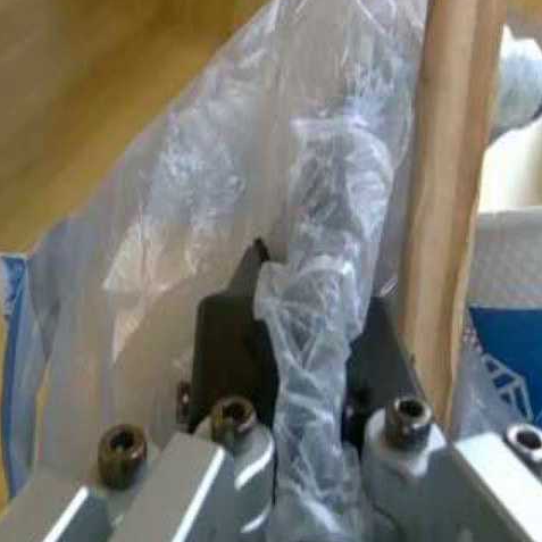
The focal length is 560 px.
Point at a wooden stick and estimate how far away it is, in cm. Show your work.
Position in the image: (448, 186)
Endpoints: (414, 147), (482, 154)
Span in the image = √((482 − 414)² + (154 − 147)²) = 68 px
Physical span ≈ 1.5 cm
Distance = focal length × physical span ÷ span in the image = 560 × 1.5 ÷ 68 = 12.4 cm
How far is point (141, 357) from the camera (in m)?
0.145
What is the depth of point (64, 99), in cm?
66.5
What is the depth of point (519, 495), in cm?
7.3
